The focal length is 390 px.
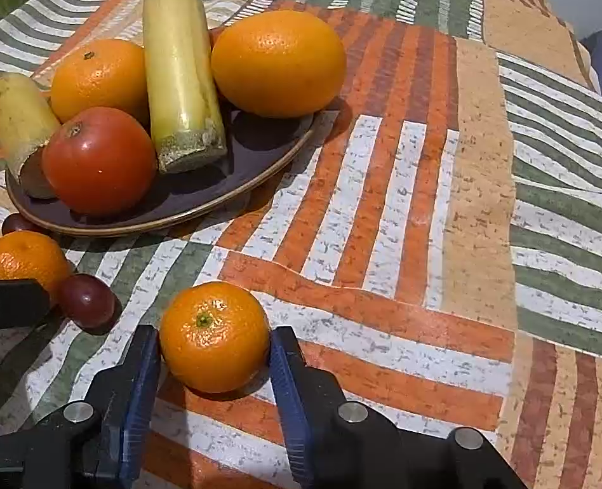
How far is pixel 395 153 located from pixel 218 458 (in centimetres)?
15.4

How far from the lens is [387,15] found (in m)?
0.32

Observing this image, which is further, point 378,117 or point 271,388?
point 378,117

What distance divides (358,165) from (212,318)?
11.0 centimetres

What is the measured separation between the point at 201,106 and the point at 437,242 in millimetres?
119

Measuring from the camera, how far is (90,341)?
0.13 meters

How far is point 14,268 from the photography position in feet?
0.40

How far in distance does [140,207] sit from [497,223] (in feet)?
0.55

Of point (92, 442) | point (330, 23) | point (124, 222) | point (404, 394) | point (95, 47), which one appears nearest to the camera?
point (92, 442)

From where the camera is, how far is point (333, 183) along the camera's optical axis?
0.584 feet

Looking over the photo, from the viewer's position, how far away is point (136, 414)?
76 mm

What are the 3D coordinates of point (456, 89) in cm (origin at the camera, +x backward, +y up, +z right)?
(-22.6, 9.6, 10.4)

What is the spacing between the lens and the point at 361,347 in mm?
132

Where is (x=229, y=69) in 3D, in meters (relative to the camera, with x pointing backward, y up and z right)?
(-0.165, 0.080, -0.030)

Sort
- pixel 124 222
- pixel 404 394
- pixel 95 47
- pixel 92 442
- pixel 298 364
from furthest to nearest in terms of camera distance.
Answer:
pixel 95 47
pixel 124 222
pixel 404 394
pixel 298 364
pixel 92 442

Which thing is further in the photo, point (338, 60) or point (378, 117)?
point (378, 117)

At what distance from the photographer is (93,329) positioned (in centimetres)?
13.3

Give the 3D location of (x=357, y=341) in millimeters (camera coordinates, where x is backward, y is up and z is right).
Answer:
(-133, -33, 20)

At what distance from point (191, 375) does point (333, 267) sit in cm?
6.9

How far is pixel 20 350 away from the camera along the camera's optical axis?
0.404 feet

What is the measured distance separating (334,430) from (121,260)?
116 millimetres

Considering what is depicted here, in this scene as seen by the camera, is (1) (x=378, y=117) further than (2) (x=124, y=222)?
Yes

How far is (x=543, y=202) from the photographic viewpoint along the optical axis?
176 millimetres
